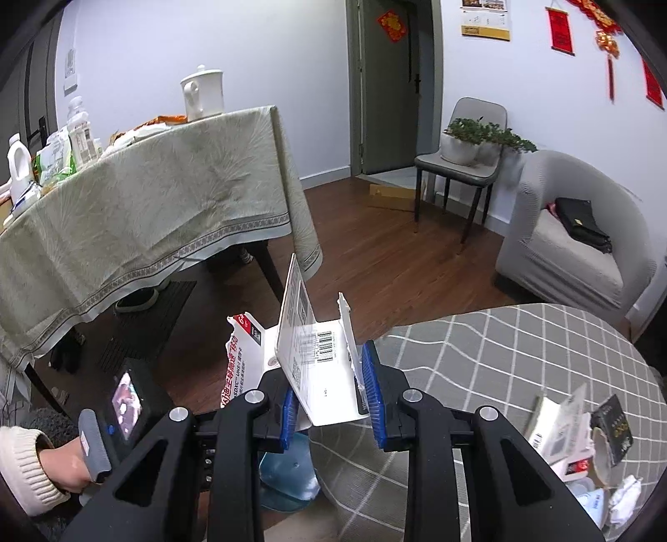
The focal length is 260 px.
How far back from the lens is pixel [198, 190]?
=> 42.5 centimeters
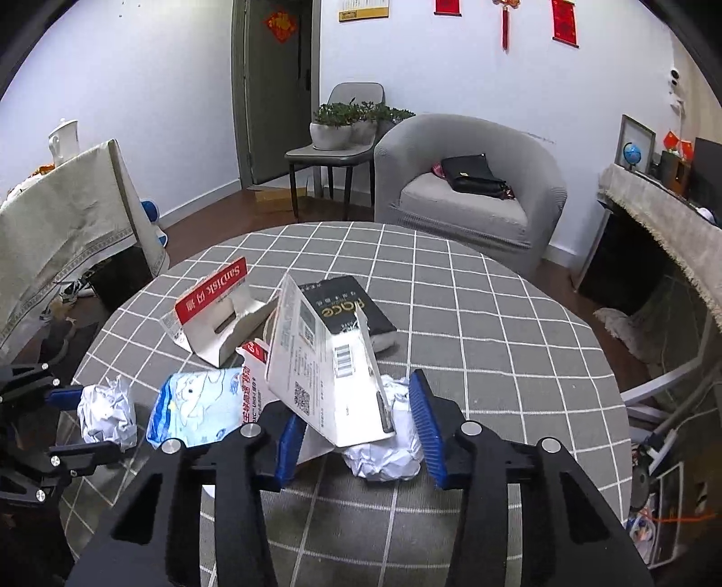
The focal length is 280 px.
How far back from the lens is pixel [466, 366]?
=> 18.7 centimeters
